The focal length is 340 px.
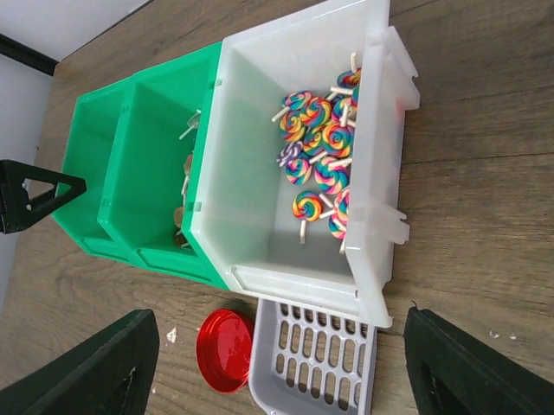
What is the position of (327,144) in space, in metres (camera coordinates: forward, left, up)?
(0.245, -0.038, 0.045)

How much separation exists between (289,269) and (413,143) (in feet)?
0.393

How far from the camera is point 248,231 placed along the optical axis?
0.839ft

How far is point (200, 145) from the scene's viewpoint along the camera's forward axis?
237 millimetres

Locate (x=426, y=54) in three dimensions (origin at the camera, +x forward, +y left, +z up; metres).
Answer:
(0.234, -0.105, 0.107)

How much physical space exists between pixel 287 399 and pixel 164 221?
0.649 feet

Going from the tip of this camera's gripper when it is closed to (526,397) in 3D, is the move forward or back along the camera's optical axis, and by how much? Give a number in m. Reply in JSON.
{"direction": "back", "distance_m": 0.042}

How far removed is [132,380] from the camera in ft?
0.269

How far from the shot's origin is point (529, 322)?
17.4 cm

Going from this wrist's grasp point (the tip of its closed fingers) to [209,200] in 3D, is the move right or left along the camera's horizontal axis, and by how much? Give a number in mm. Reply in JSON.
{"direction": "left", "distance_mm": 45}

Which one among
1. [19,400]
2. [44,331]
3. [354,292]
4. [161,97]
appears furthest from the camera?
[44,331]

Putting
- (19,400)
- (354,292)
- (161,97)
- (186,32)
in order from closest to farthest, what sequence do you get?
(19,400), (354,292), (161,97), (186,32)

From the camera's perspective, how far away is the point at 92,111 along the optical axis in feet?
1.293

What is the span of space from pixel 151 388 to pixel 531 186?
0.364 meters

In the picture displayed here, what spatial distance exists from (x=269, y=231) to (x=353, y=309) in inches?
4.08

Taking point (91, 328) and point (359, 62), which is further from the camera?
point (91, 328)

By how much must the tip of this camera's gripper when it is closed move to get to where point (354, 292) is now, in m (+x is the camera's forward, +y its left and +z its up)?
(0.092, -0.042, -0.013)

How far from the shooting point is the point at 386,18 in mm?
170

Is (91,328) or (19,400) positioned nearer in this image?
(19,400)

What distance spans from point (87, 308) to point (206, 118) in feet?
1.136

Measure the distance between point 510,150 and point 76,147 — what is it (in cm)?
41.0

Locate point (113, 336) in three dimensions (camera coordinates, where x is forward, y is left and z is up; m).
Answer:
(0.074, 0.036, -0.029)

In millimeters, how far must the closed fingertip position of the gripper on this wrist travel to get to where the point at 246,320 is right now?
190

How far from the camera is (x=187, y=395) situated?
30.9 centimetres

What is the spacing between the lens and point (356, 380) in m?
0.219

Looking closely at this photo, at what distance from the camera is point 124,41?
1.729 ft

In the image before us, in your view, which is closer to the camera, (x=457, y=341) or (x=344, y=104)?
(x=457, y=341)
